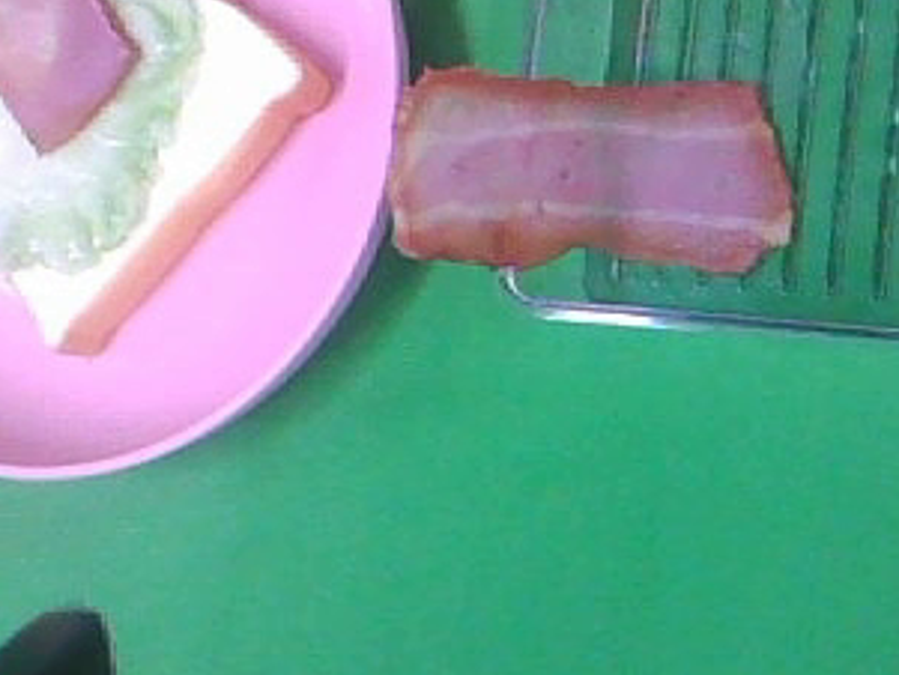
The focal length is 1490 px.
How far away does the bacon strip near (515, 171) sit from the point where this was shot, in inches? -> 13
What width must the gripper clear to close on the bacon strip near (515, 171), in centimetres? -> 4
